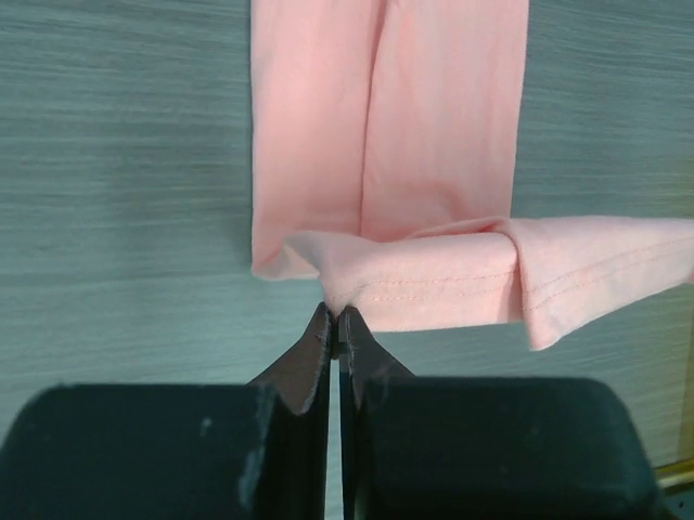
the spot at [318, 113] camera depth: 28.2cm
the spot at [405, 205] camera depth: 30.8cm
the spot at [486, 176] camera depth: 32.9cm
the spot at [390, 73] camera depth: 29.4cm
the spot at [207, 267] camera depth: 27.5cm
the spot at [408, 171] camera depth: 30.7cm
